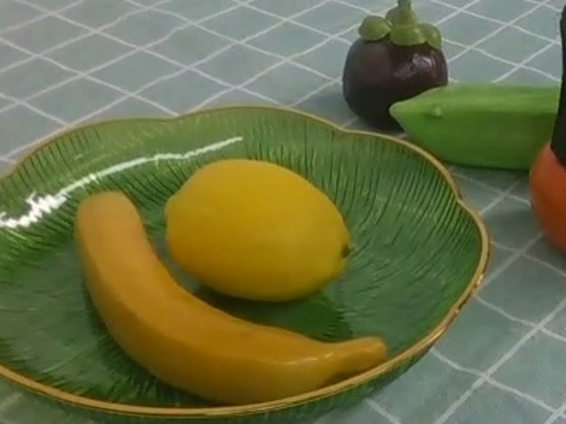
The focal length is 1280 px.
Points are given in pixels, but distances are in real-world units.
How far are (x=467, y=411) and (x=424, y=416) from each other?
0.019 meters

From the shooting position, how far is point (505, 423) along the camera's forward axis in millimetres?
555

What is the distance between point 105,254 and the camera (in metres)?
0.611

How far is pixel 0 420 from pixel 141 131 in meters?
0.195

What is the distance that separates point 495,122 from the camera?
69.6 centimetres

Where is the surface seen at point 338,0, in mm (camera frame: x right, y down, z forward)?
(41, -156, 967)

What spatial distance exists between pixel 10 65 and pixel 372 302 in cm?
35.0

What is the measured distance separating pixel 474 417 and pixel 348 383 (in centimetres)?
6.5

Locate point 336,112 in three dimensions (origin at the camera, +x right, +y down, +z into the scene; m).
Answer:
(0.034, -0.062, 0.812)

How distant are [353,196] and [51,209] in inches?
5.94

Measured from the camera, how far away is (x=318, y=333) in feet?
1.984

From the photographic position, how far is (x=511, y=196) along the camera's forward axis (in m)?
0.717

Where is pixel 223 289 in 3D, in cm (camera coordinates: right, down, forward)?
(-2.7, 3.6, 60.9)

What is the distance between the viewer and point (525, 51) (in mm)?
891

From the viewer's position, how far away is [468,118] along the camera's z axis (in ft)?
2.299

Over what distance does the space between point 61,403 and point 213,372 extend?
0.201ft

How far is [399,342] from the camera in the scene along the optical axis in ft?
1.938

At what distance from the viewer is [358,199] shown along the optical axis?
0.684 metres
